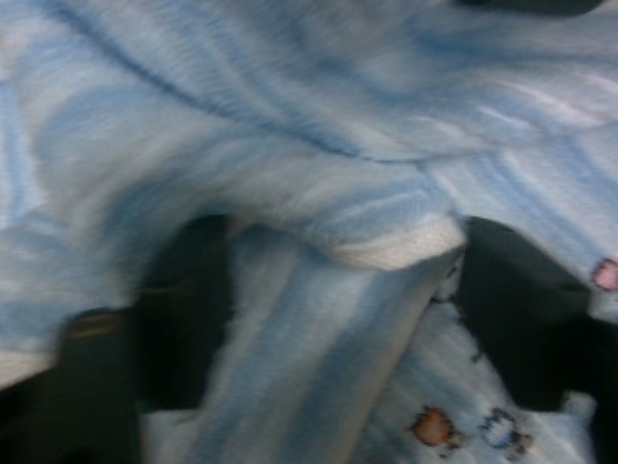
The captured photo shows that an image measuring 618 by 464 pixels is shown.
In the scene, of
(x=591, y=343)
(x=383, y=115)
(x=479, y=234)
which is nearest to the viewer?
(x=591, y=343)

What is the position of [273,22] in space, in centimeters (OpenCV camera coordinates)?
(-1.0, -5.8, 11.6)

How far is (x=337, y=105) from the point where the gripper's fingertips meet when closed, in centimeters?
4.2

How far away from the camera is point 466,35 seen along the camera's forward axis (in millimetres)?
116

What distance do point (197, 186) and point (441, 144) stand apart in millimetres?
62

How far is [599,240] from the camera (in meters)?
0.099

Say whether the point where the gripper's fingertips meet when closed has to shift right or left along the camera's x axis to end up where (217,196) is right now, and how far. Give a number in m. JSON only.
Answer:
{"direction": "left", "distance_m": 0.031}

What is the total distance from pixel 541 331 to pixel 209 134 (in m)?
0.085

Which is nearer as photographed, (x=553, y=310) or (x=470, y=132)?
(x=553, y=310)

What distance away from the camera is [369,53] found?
11.9 cm

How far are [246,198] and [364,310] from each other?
0.039 m

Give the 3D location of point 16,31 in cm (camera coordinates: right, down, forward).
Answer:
(-8.0, -5.4, 11.3)

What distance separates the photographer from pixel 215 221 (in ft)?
0.320

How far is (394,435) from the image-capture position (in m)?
0.096

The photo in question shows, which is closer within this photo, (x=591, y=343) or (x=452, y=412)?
(x=591, y=343)

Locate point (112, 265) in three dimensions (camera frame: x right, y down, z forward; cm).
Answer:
(-4.9, 0.8, 10.5)

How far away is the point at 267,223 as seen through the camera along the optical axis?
0.106 meters

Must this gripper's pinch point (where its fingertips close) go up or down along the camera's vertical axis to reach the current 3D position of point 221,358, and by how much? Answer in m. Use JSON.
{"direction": "down", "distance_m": 0.023}

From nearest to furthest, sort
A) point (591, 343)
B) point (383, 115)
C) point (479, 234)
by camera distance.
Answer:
point (591, 343) → point (479, 234) → point (383, 115)

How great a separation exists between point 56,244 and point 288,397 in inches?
2.83

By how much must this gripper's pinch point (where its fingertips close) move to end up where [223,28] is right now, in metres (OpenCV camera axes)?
(-0.033, -0.063, 0.001)

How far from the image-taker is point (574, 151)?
105 millimetres

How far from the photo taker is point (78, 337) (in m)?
0.063

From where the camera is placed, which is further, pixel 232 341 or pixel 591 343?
pixel 232 341

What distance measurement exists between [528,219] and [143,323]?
0.088m

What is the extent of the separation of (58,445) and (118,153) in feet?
0.233

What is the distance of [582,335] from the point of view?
2.71 inches
